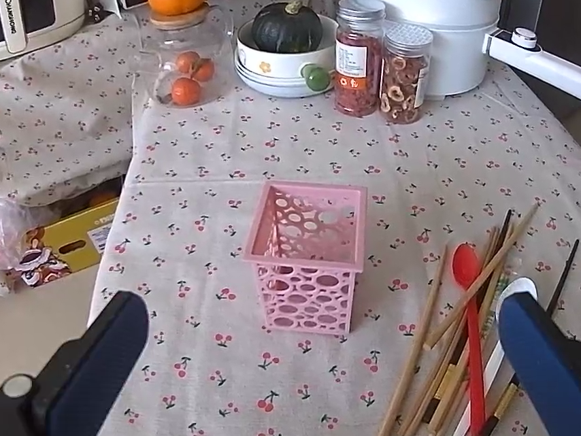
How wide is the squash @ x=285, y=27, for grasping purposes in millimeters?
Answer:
approx. 98 mm
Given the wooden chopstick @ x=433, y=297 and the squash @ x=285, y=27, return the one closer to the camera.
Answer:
the wooden chopstick
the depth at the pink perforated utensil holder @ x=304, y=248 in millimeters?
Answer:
approx. 351 mm
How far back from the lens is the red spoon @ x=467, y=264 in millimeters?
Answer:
approx. 356 mm
